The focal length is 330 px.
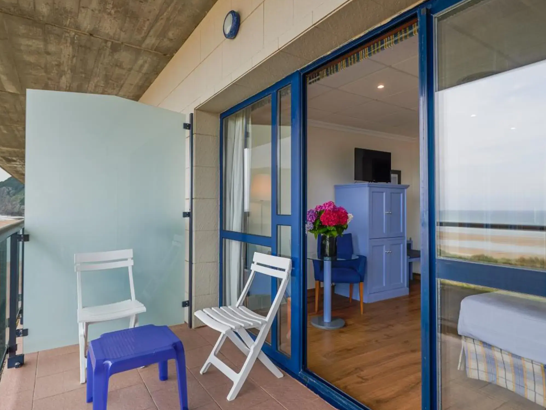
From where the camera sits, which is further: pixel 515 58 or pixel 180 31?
pixel 180 31

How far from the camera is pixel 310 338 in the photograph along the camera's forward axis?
132 inches

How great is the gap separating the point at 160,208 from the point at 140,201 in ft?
0.68

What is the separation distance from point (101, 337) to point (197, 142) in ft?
6.65

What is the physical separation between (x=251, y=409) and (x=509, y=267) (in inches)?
64.2

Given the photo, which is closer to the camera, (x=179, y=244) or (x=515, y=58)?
(x=515, y=58)

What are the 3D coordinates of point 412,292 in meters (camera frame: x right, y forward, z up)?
(2.15, 5.32, -1.36)

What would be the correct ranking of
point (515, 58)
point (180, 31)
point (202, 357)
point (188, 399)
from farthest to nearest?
point (180, 31) > point (202, 357) > point (188, 399) > point (515, 58)

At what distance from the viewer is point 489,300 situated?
1.42m

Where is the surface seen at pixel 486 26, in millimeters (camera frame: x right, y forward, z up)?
(898, 1438, 757)

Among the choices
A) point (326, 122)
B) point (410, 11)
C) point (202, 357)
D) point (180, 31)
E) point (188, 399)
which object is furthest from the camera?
point (326, 122)

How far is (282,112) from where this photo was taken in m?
2.70

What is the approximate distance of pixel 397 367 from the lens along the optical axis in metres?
2.72

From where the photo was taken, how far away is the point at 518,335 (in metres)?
1.37

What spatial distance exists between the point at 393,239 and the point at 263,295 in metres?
2.84

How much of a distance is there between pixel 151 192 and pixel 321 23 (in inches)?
90.1

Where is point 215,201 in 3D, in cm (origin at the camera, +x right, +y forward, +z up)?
(-62, 349, 5)

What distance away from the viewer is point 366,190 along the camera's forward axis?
4.85m

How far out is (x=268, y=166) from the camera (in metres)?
2.86

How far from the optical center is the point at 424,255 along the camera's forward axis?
5.28 feet

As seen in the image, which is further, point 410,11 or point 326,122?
point 326,122

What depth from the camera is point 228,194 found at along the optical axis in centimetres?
341

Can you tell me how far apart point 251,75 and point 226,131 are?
3.42ft
